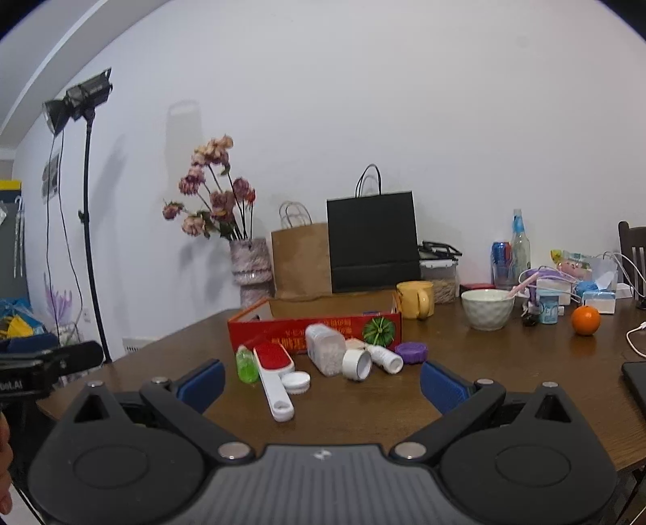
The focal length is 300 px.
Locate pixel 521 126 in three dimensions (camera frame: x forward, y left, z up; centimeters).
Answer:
(73.3, -66.3, 55.3)

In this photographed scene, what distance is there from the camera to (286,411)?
1.086ft

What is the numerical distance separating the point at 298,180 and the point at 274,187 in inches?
3.60

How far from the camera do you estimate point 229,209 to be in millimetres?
852

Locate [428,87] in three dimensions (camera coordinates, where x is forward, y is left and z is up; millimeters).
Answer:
(796, -349, 682)

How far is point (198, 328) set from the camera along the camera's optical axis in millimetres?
827

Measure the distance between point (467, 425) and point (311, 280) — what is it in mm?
877

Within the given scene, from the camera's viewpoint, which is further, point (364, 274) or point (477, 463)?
point (364, 274)

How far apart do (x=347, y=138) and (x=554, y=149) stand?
0.732 m

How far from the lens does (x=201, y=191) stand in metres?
1.058

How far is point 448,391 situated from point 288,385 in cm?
32.9

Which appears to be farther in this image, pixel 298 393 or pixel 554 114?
pixel 554 114

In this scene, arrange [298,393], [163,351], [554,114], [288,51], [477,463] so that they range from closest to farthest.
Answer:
[477,463] < [298,393] < [163,351] < [554,114] < [288,51]

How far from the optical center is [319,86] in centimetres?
88.7

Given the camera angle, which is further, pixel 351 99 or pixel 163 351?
pixel 351 99

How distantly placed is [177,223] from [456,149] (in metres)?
1.096

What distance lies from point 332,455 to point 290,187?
101.3cm

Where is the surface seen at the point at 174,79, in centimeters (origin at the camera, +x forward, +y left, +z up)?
(102.1, 70.4, 99.3)

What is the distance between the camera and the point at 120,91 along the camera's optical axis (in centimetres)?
111.3

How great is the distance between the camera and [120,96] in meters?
1.117

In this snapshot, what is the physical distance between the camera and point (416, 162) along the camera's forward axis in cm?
86.3

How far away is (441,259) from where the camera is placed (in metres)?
0.796

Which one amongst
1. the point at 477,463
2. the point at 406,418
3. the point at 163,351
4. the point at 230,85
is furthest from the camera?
the point at 230,85
